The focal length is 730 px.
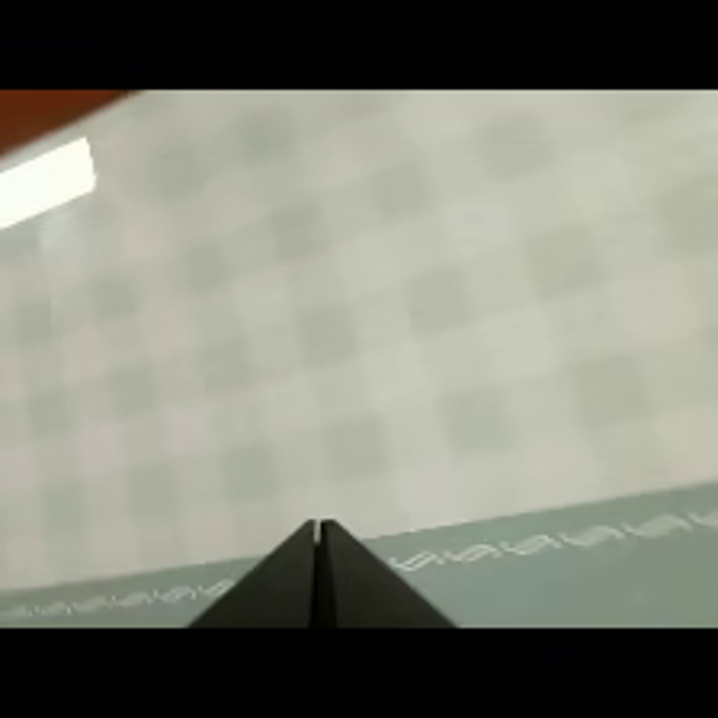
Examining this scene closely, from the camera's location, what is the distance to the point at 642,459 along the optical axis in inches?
16.92

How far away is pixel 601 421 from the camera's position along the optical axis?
440mm

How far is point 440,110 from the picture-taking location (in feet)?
1.593

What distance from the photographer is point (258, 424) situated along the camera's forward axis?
52.0 cm

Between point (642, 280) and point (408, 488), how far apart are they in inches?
7.47

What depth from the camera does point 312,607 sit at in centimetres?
16.8

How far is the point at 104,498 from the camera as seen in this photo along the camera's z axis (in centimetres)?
54.9

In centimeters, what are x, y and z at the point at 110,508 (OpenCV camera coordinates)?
(-15.0, 8.1, 54.7)

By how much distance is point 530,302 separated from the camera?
0.459 metres

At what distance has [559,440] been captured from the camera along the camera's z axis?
445 mm

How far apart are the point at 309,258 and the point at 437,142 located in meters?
0.116

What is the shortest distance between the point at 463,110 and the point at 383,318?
144 millimetres

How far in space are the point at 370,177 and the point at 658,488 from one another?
0.269 metres

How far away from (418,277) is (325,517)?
172 millimetres

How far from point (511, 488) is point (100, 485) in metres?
0.298

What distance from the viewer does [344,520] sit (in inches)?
19.30

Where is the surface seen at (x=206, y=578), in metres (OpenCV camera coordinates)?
(-0.074, 0.128, 0.521)

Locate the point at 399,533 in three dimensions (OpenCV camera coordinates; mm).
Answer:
(57, 88, 477)
